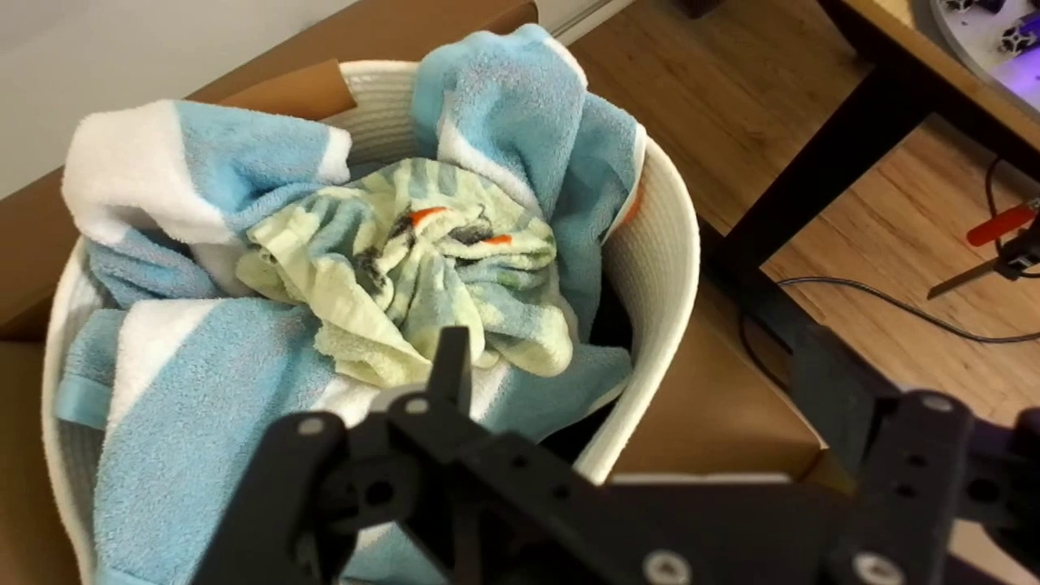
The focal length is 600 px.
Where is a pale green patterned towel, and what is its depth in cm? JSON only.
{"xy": [413, 254], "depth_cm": 36.3}
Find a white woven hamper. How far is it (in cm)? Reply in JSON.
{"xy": [652, 250], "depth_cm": 45.4}
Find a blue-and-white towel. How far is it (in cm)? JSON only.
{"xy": [192, 362], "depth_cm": 32.9}
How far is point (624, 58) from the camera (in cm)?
148.4
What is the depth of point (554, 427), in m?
0.47
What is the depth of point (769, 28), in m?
1.54
